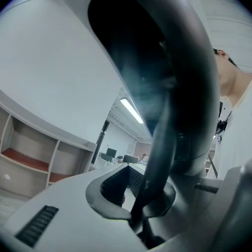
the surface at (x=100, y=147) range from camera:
3434 millimetres
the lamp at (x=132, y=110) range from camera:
1977 millimetres
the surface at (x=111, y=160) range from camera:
2849 millimetres
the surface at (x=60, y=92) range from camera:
431 millimetres
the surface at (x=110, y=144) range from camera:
3855 millimetres
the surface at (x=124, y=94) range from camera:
2087 millimetres
